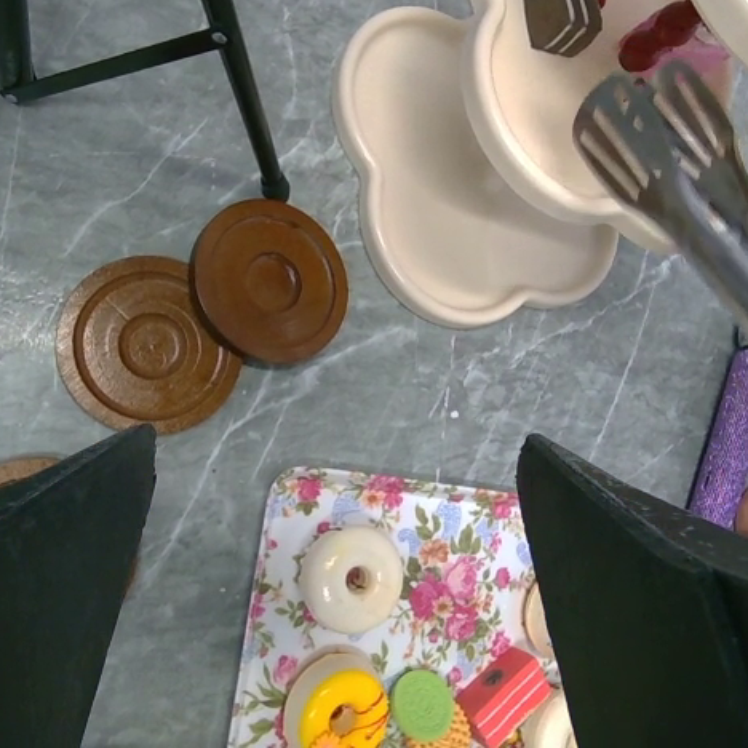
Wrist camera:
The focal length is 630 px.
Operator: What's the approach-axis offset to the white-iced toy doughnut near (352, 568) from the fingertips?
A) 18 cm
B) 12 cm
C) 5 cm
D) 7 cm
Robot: D)
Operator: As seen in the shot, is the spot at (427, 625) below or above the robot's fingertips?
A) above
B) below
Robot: B)
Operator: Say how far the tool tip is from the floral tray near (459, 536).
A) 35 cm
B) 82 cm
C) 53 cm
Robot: A)
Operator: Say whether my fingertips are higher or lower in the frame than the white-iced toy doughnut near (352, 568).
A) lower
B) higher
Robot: B)
